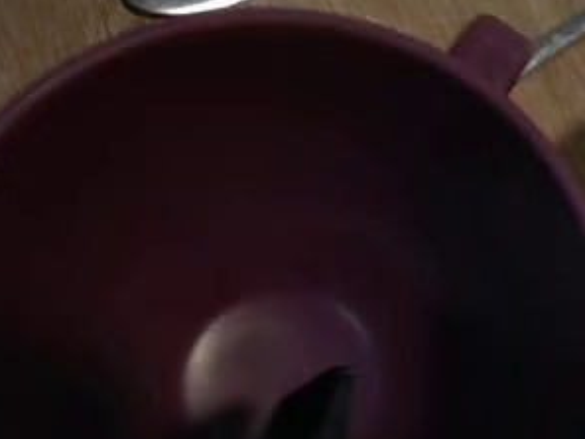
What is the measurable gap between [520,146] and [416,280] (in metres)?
0.039

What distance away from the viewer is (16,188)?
10.9cm

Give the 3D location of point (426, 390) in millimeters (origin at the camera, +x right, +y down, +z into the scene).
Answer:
(23, 30, 137)

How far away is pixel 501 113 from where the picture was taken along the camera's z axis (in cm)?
10.3

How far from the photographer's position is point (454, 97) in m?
0.107

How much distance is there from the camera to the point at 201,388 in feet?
0.471

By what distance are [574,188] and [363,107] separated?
0.108ft

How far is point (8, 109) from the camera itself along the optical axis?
104 millimetres

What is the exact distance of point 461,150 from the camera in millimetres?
113

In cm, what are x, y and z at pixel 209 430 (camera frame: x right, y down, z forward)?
(-1.5, 3.7, 14.2)

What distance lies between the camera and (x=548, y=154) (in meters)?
0.102

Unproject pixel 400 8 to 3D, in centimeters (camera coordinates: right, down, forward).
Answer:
(2.6, -5.1, 19.5)

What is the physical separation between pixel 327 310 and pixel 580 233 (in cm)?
5.7

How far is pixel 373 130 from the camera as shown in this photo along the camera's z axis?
12.0 centimetres

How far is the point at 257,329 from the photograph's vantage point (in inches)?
5.77

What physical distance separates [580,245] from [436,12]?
10.8 cm
